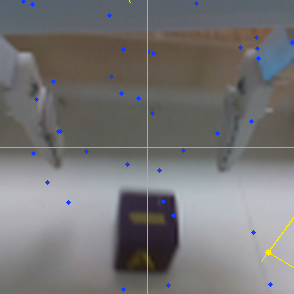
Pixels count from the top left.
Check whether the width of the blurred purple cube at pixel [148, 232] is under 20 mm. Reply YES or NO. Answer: NO.
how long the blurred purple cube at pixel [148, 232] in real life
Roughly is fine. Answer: 48 mm.
